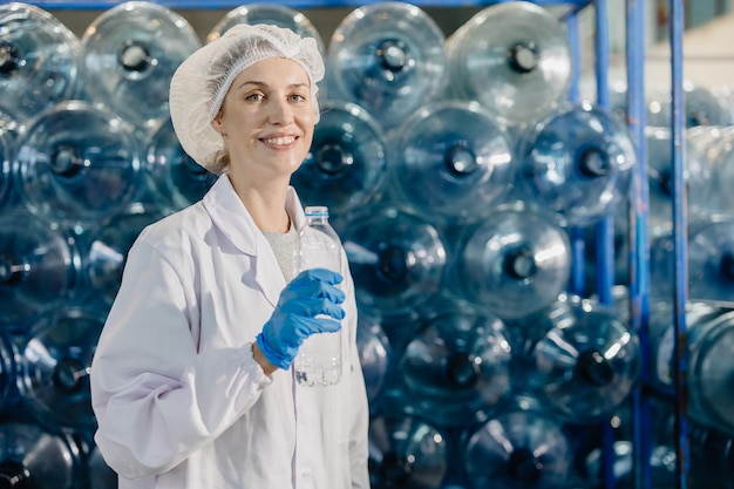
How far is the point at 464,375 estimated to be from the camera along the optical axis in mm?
2533

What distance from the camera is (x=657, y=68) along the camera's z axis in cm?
686

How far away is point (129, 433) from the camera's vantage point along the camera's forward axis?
1.09m

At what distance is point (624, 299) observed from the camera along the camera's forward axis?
324 cm

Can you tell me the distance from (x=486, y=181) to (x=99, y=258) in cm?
126

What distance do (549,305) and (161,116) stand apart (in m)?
1.46

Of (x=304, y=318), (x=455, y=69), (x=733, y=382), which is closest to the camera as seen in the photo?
(x=304, y=318)

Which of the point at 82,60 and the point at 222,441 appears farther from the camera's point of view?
the point at 82,60

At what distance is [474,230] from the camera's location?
2736mm

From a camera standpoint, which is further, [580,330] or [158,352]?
[580,330]

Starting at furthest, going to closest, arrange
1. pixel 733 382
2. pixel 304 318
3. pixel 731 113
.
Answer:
pixel 731 113 → pixel 733 382 → pixel 304 318

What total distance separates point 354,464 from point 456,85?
69.2 inches

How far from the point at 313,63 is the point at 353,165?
1068 mm

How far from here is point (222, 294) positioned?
3.96ft

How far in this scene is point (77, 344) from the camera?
2.50 m

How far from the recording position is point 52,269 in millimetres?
2531

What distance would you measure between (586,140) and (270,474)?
1.82 meters

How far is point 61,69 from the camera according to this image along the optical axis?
2637mm

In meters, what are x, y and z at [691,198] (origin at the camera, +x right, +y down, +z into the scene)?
(1.26, -0.18, 3.13)

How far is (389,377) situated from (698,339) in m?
0.98

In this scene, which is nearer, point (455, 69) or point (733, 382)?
point (733, 382)

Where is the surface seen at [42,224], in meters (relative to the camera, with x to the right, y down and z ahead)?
(-1.04, -0.06, 2.59)

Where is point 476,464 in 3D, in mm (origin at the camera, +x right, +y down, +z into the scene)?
(361, 726, 2648)
